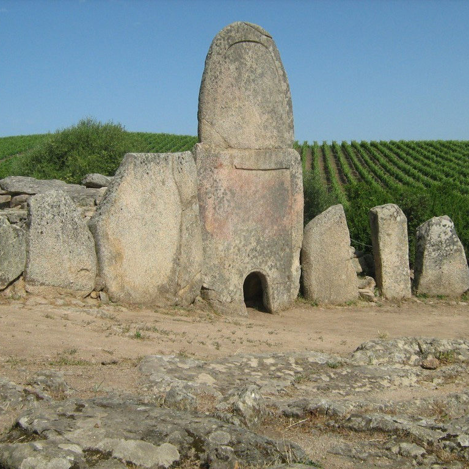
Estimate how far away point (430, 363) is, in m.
6.934
